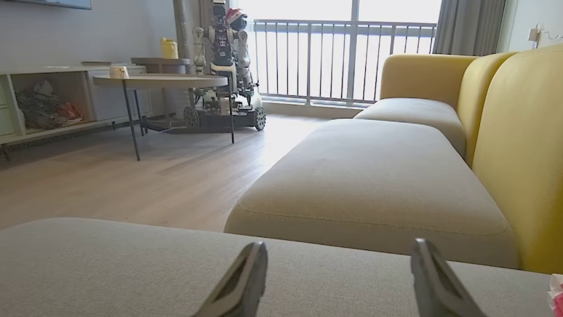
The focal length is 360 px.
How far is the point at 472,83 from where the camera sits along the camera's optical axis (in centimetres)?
169.7

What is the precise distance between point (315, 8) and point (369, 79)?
2.688 ft

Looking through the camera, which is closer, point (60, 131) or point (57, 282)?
point (57, 282)

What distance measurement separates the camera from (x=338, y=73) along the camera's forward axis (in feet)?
11.232

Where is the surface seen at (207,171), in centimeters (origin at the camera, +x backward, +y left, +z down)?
(-191.8, 37.3, 6.9)

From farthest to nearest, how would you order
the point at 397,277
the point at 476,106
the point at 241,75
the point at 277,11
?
the point at 277,11, the point at 241,75, the point at 476,106, the point at 397,277

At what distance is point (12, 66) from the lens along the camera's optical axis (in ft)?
7.285

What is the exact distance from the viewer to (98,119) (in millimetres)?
2383

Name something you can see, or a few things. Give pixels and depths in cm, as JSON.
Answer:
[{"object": "round table", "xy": [158, 83], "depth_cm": 208.7}]

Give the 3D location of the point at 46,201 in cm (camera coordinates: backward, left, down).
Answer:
(-156.7, 94.6, 17.7)

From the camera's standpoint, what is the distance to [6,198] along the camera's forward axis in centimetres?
159.0

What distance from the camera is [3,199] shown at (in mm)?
1591

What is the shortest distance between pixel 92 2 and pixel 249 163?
5.571ft

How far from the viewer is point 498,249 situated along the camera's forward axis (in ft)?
1.875

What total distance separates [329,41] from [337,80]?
35.8 cm

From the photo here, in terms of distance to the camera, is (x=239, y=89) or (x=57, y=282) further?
(x=239, y=89)

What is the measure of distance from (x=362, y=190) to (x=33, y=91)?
87.10 inches

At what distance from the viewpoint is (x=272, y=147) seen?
2368 mm
